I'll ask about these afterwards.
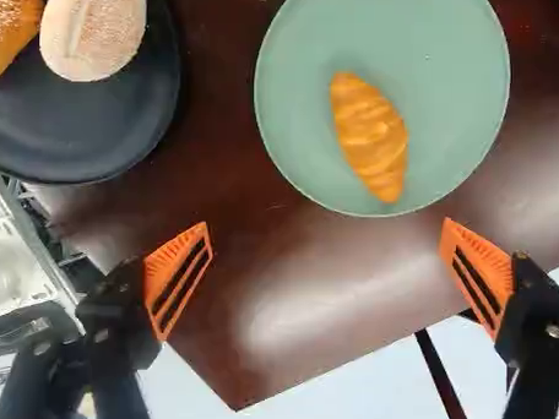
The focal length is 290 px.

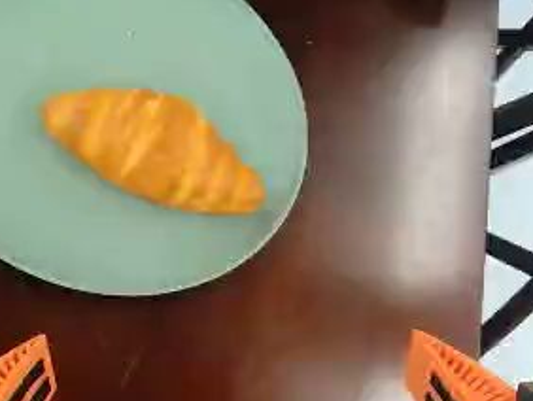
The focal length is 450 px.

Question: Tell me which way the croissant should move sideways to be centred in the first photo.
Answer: left

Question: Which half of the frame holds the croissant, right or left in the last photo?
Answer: left

